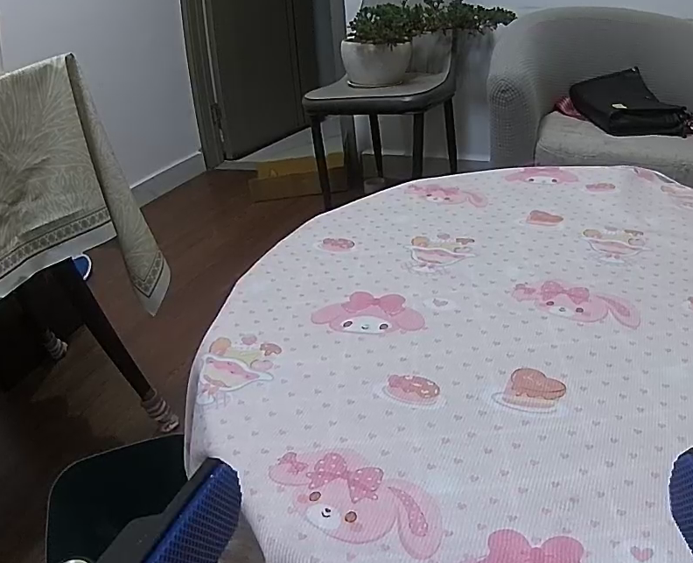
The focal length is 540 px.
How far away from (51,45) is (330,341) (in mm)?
2050

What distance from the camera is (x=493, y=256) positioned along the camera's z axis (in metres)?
0.385

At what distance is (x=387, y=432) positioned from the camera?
251mm

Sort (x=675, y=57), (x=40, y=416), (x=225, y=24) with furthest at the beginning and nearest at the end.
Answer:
(x=225, y=24)
(x=675, y=57)
(x=40, y=416)

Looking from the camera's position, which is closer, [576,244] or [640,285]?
[640,285]

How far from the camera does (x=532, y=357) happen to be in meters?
0.282

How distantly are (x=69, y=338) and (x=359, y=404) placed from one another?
4.607 ft

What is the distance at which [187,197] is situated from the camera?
2.306m

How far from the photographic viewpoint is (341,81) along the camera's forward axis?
1706 mm

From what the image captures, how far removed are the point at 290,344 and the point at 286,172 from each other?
1.828 m

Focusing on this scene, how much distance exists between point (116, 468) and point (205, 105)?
2.207 m

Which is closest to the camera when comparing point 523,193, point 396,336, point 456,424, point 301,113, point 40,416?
point 456,424

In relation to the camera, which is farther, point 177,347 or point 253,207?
point 253,207

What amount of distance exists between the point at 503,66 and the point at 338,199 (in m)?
0.989

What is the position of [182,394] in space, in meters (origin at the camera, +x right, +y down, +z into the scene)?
(-0.369, 0.241, 1.135)

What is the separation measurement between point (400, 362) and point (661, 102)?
4.302ft

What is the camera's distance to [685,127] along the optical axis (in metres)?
1.140

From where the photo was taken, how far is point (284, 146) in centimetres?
274.2

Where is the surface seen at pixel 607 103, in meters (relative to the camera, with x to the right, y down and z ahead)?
(0.661, -0.475, 1.228)

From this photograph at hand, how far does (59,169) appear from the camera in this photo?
27.13 inches

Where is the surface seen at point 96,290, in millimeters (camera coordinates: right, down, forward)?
(-839, 22, 1657)

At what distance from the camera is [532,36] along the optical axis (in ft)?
4.116

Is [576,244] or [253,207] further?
[253,207]
